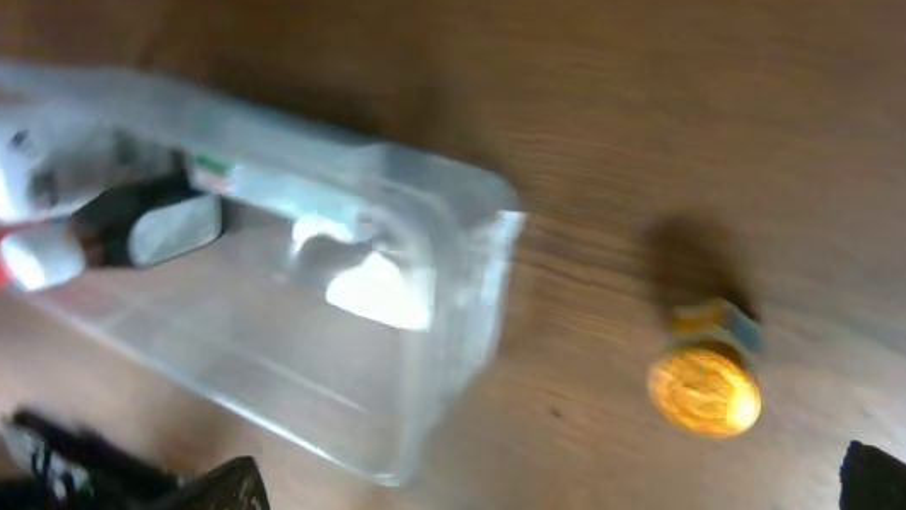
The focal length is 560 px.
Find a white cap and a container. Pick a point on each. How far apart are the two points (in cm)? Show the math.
White cap: pixel (41, 251), depth ≈ 27.8 cm
Container: pixel (321, 321), depth ≈ 37.3 cm
Offset across the image ≈ 11.5 cm
Depth offset = 37.3 - 27.8 = 9.5 cm
Straight-line distance = √(offset across the image² + depth offset²) = √(11.5² + 9.5²) = 14.9 cm
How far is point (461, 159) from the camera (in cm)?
28.7
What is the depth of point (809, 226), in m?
0.230
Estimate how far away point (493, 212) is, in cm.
25.4
